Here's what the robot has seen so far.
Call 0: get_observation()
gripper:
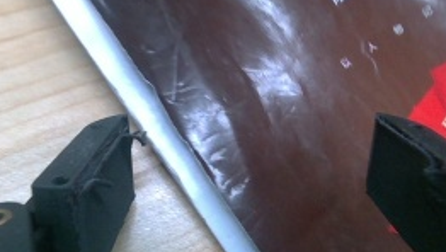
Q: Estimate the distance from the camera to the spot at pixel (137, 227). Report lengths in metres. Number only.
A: 0.108
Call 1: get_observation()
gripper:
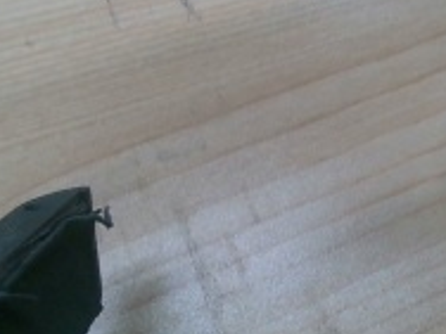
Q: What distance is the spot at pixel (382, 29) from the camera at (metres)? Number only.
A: 0.144
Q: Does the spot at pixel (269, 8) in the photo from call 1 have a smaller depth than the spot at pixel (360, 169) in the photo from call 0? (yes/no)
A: no
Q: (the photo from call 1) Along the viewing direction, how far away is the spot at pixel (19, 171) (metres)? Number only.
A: 0.131
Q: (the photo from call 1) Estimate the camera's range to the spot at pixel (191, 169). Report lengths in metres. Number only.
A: 0.129
